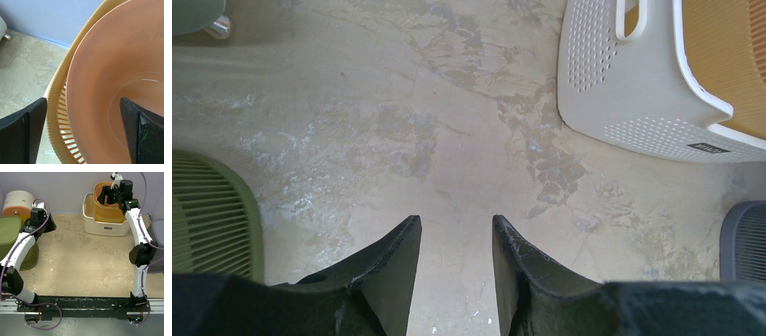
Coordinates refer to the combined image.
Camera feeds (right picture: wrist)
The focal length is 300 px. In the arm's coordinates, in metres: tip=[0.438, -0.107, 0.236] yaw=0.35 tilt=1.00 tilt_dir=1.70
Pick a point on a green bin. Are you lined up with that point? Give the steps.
Green bin: pixel (207, 217)
Going straight down, the gripper lands at: (403, 212)
Gap right in the image ≈ -0.158 m
Gap up in the image ≈ -0.003 m
Image right, in the arm's axes = (cos(yaw), sin(yaw)) = (cos(0.35), sin(0.35)) = (0.939, 0.343)
Image up, in the arm's axes = (-sin(yaw), cos(yaw)) = (-0.343, 0.939)
Move = gap right × image right + gap up × image up = -0.158 × (0.939, 0.343) + (-0.003) × (-0.343, 0.939) = (-0.147, -0.057) m
Target = tip + move = (0.438, -0.107) + (-0.147, -0.057) = (0.291, -0.164) m
Distance to move = √((-0.147)² + (-0.057)²) = 0.158 m
Lined up (within 0.02 m)? 0.158 ≥ 0.02, so no
